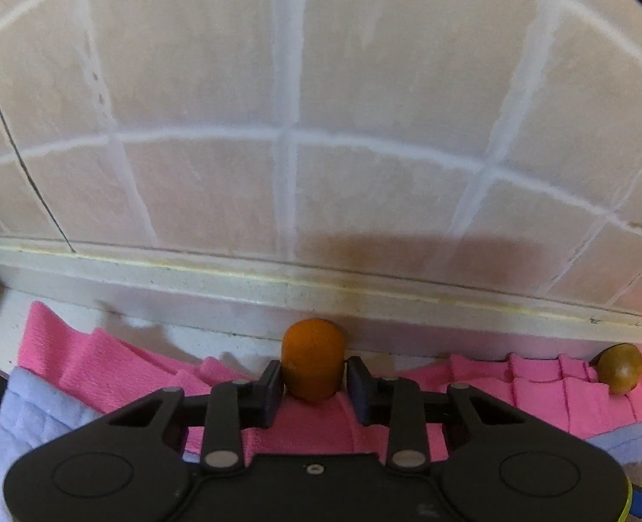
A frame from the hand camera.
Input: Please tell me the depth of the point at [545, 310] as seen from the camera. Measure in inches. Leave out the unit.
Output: 6.1
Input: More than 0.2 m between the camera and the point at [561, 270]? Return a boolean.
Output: False
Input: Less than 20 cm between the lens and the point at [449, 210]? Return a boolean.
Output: True
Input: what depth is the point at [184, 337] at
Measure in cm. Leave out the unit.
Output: 16.3
